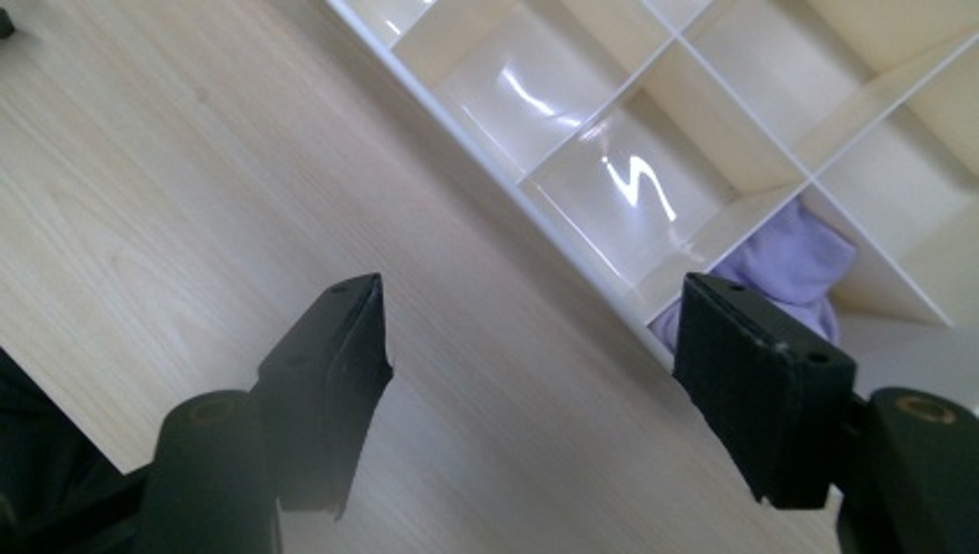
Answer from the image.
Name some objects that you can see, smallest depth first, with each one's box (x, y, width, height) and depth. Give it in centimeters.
purple cloth: [649, 201, 208, 150]; 16.2 cm
white plastic compartment tray: [328, 0, 651, 409]; 19.5 cm

